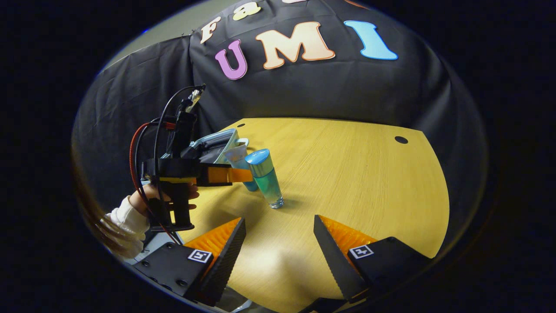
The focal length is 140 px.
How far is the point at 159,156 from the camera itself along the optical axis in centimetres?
84.8

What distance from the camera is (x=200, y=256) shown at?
6.1 centimetres

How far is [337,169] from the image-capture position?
359mm

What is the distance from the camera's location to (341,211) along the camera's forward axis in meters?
0.250

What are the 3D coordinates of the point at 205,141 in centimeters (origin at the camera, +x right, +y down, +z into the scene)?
(-35.7, -10.9, 61.5)

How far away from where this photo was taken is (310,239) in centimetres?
22.2

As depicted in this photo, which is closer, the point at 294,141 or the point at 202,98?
the point at 294,141

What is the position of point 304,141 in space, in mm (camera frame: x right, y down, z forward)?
(101, -87, 527)

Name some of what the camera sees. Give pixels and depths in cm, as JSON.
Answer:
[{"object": "bottle", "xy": [267, 178], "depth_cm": 25.8}]

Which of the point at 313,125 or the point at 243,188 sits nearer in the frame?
the point at 243,188

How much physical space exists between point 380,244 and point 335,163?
1.099ft

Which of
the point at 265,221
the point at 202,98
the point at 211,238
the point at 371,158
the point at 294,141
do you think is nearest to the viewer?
the point at 211,238

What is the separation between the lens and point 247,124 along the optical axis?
856mm

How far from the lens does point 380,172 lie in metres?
0.298

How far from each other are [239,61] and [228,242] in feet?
3.081

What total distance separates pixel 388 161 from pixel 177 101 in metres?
1.521

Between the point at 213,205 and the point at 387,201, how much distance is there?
0.446 meters

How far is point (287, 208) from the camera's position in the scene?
11.59 inches
